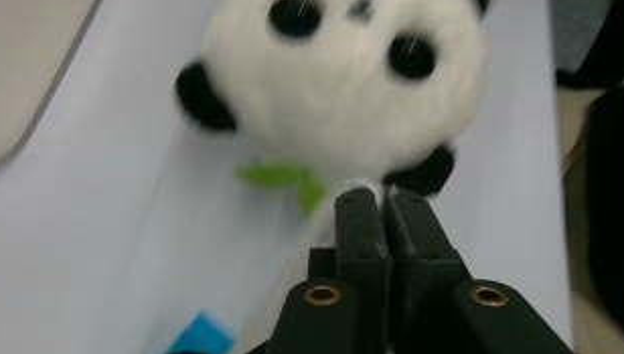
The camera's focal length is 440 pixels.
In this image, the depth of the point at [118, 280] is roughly 235 millimeters.
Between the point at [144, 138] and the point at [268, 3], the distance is 128 millimeters.
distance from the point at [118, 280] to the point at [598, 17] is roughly 1462 millimeters
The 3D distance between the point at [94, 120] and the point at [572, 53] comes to 1272 millimeters.
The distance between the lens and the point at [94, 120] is 277 millimeters.
